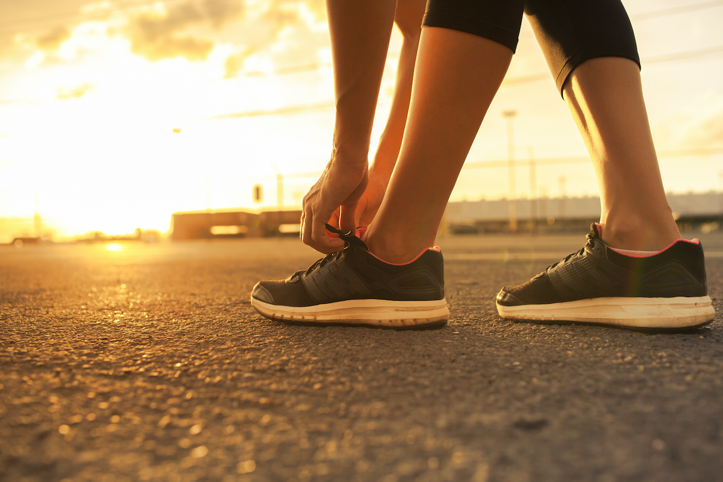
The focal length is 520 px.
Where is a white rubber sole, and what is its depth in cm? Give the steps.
Position in the image: (620, 311)
Edge pixels: (499, 311), (713, 311)
Size in pixels = 713 − 499 = 214 px
Real size ≈ 26.0 cm
Depth = focal length × real size ÷ size in pixels = 520 × 26.0 ÷ 214 = 63.2 cm
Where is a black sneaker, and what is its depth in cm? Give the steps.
Position in the image: (616, 288)
Edge pixels: (496, 297), (705, 284)
Size in pixels = √((705 − 496)² + (297 − 284)²) = 209 px
Real size ≈ 25.9 cm
Depth = focal length × real size ÷ size in pixels = 520 × 25.9 ÷ 209 = 64.4 cm
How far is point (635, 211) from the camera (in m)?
0.650
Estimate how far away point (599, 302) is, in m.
0.663
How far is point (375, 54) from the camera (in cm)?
64.4
